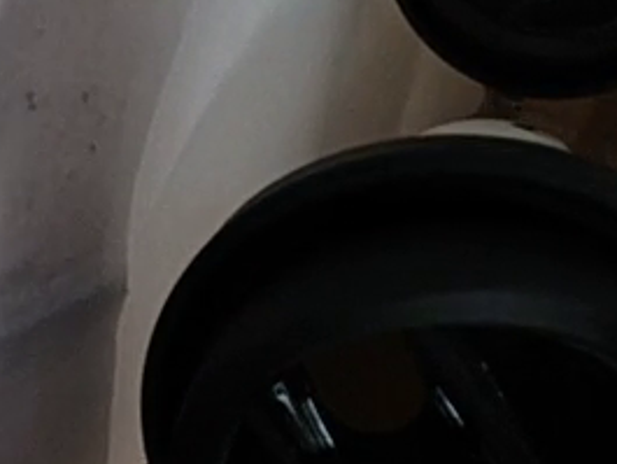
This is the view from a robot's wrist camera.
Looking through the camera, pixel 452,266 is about 3.3 inches away.
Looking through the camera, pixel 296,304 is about 3.4 inches away.
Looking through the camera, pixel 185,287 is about 4.1 inches away.
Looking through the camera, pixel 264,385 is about 3.6 inches away.
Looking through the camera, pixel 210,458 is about 3.7 inches away.
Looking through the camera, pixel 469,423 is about 3.5 inches away.
